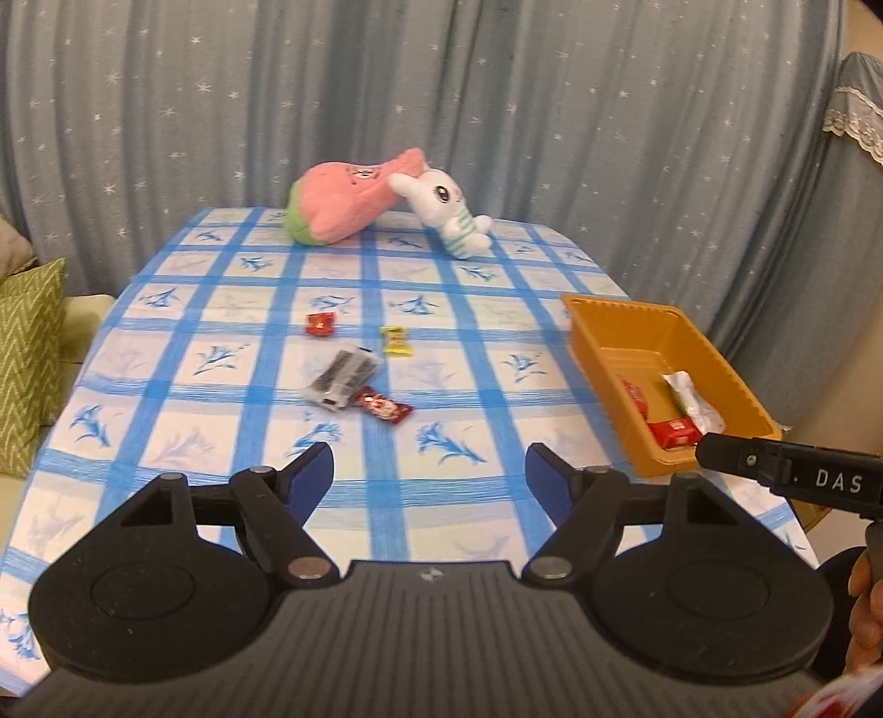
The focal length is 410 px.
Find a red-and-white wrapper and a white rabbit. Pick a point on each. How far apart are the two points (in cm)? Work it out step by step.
Red-and-white wrapper: at (384, 407), depth ≈ 37.6 cm
White rabbit: at (447, 207), depth ≈ 61.2 cm
Difference across the image ≈ 28.1 cm
Depth difference = 61.2 − 37.6 = 23.6 cm
Total distance = √(difference across the image² + depth difference²) = √(28.1² + 23.6²) = 36.7 cm
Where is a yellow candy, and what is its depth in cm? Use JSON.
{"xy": [396, 340], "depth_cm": 47.0}
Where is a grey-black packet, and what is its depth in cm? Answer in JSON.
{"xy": [344, 376], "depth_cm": 38.8}
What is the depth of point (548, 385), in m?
0.46
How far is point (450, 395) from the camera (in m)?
0.42
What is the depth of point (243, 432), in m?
0.34
